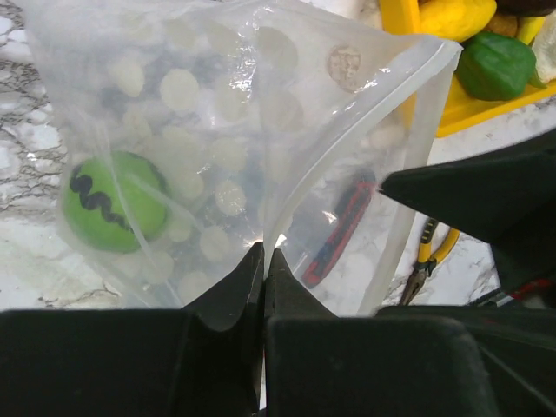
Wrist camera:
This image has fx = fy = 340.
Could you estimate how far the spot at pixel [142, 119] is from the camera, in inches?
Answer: about 12.5 inches
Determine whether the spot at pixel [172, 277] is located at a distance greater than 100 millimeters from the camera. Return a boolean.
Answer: true
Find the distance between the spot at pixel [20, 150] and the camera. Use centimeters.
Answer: about 28.7 centimeters
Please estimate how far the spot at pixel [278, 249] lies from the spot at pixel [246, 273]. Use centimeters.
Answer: about 3.1 centimeters
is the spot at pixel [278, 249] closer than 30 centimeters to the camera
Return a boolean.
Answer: true
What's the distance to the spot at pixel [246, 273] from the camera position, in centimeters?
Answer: about 10.7 centimeters
